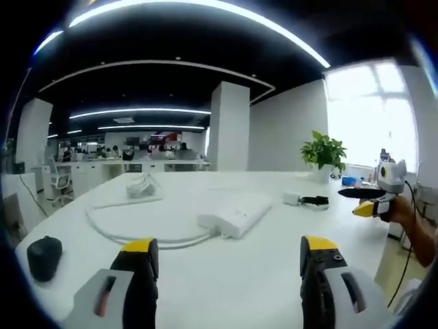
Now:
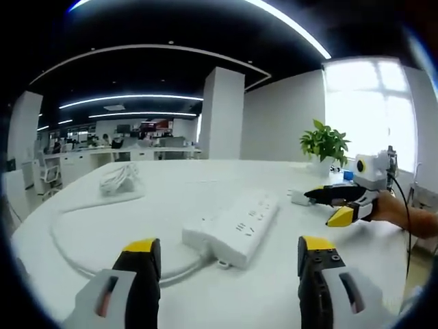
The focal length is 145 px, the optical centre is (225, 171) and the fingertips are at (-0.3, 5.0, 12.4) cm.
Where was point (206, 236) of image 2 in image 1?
[214, 217]
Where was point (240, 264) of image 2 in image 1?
[236, 235]
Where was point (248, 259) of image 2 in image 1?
[241, 232]
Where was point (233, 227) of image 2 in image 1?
[232, 212]
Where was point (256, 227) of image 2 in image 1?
[249, 213]
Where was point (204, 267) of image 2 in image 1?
[211, 238]
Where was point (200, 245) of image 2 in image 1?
[209, 224]
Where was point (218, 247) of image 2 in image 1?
[222, 224]
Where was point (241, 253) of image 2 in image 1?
[237, 226]
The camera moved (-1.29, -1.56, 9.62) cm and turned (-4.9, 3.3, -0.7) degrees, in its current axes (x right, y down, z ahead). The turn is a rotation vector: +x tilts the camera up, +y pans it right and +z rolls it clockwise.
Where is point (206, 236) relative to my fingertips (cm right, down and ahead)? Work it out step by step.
In image 1: (214, 217)
Lens distortion: too large to triangulate
Depth ~ 15.3 cm
Right of the camera ~ -2.2 cm
Down from the camera ~ 7.4 cm
From the fingertips = (right, down, depth) - fingertips = (-2.2, 7.4, 15.3) - (-0.3, 5.0, 12.4) = (-1.9, 2.4, 2.9) cm
Between the fingers? no
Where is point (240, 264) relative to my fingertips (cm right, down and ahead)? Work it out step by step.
In image 1: (236, 235)
Lens distortion: too large to triangulate
Depth ~ 13.6 cm
Right of the camera ~ 1.7 cm
Down from the camera ~ 10.1 cm
From the fingertips = (right, down, depth) - fingertips = (1.7, 10.1, 13.6) - (-0.3, 5.0, 12.4) = (2.0, 5.1, 1.2) cm
Between the fingers? no
